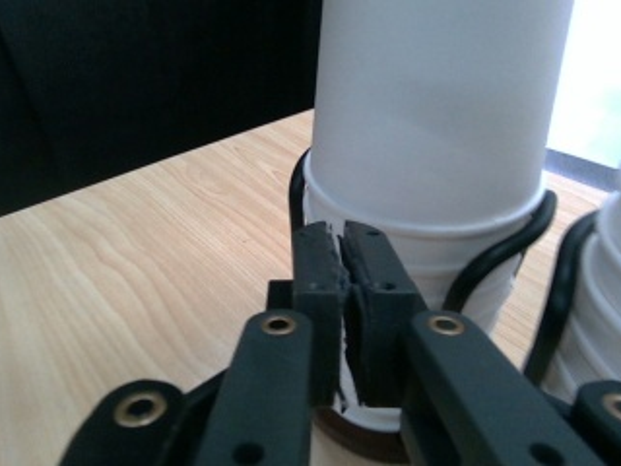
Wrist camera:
How far is the spot at pixel [82, 226] from me, looking through this camera? A rough figure will do. Use a full sentence. -> The distance from the camera to the spot at pixel [82, 226] is 358 millimetres.
How far away from the viewer does the spot at pixel [330, 241] sit? A rough figure will do. Use a full sentence. -> The camera is separated from the spot at pixel [330, 241] by 100 millimetres.
I'm trying to figure out if the spot at pixel [237, 148] or the spot at pixel [35, 237] is closer to the camera. Which? Use a full sentence. -> Out of the spot at pixel [237, 148] and the spot at pixel [35, 237], closest to the camera is the spot at pixel [35, 237].
Is the camera more than 30 millimetres away from the spot at pixel [420, 399]? -> yes
Camera-to-spot at pixel [233, 299] range? A rough figure will do. Use a full sentence. -> In camera coordinates, the spot at pixel [233, 299] has a depth of 288 millimetres.
